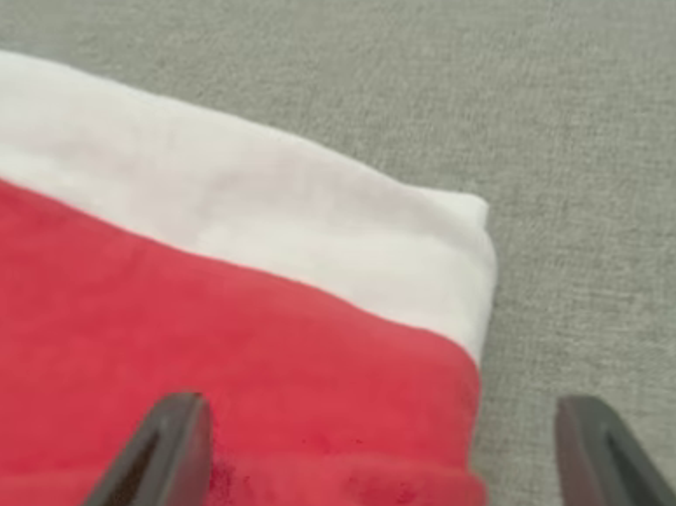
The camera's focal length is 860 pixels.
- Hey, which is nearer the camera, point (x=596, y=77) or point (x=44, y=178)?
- point (x=44, y=178)
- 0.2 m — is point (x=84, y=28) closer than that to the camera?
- no
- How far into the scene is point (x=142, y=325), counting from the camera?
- roughly 0.127 m
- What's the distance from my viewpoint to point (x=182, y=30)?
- roughly 0.282 m
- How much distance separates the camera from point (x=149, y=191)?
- roughly 0.141 m
